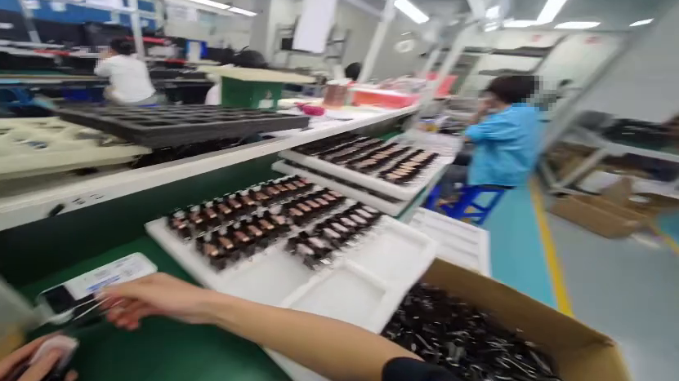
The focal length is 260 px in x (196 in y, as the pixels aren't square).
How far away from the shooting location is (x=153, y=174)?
35.3cm

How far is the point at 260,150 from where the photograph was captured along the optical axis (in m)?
0.544

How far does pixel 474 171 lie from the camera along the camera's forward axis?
206.8 cm

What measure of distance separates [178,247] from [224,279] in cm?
12.5

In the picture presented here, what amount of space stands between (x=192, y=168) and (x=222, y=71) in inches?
19.79

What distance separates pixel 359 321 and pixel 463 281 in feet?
1.412

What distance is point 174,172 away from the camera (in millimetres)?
383

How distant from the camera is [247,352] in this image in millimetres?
378

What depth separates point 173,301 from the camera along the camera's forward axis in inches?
10.49

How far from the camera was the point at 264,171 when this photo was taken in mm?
1202

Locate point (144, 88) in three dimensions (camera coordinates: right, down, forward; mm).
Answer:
(-1838, -1313, 1982)

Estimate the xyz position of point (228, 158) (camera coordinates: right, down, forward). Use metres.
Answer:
(-0.226, -0.087, 0.482)

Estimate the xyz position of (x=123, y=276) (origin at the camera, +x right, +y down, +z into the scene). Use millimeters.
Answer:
(-349, 189, 346)

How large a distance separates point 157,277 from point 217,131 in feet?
0.986

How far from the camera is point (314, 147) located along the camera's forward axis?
91.9cm

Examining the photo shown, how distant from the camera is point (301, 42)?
3.651 feet
